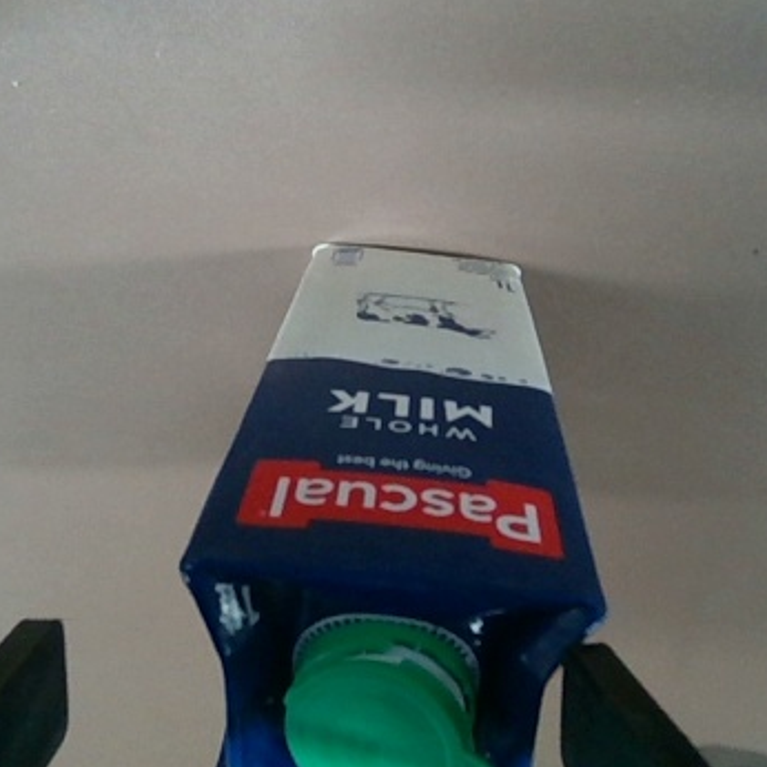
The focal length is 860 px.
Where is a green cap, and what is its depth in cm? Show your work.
Location: (382, 690)
Edge pixels: (289, 691), (473, 747)
Size in the image = sqrt((473 - 289)^2 + (747 - 691)^2) = 192 px
Actual size: about 2.9 cm
Depth = focal length * actual size / size in the image = 860 * 2.9 / 192 = 13.0 cm
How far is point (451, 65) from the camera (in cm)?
28.6
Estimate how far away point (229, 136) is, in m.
0.298
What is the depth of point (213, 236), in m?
0.312
